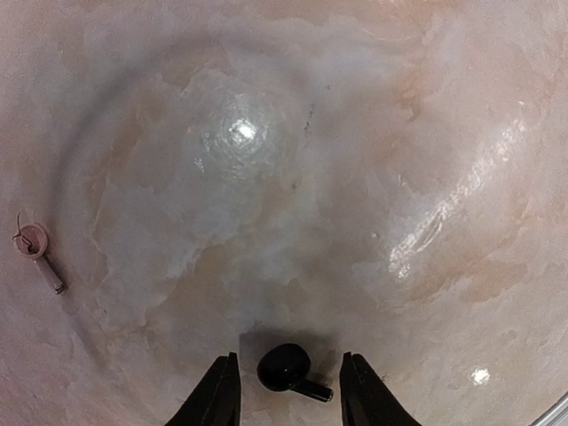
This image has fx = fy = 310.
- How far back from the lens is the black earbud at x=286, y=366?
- The range from the camera to the black earbud at x=286, y=366 is 99 mm.
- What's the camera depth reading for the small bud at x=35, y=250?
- Seen from the camera, the small bud at x=35, y=250 lies at a depth of 106 mm.
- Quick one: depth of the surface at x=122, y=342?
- The surface at x=122, y=342 has a depth from the camera of 113 mm.
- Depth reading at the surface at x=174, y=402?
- The depth of the surface at x=174, y=402 is 117 mm.
